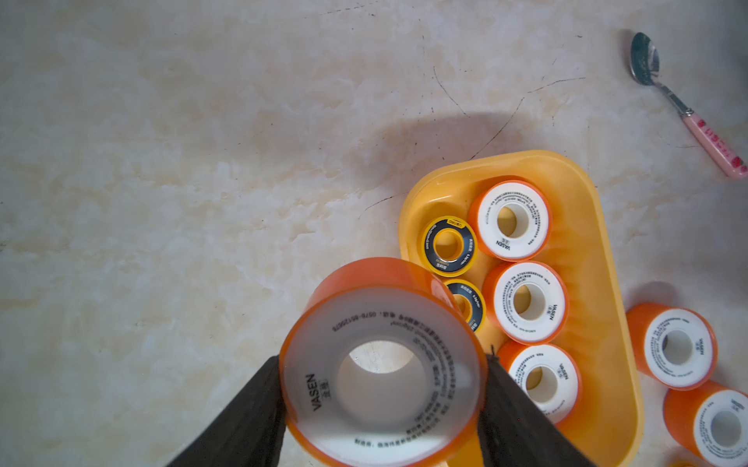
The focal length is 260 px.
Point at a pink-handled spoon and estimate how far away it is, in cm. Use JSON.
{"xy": [645, 57], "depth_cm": 26.7}
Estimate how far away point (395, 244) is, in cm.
26.3
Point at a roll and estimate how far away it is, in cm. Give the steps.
Pixel: (370, 422)
Edges: (279, 362), (485, 361)
Apparent size = √((485 - 279)² + (362 - 361)²) = 206 px
Real size ≈ 6.3 cm
Distance = focal length × real size / apparent size = 260 × 6.3 / 206 = 8.0 cm
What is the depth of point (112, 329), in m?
0.255
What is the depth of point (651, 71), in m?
0.268
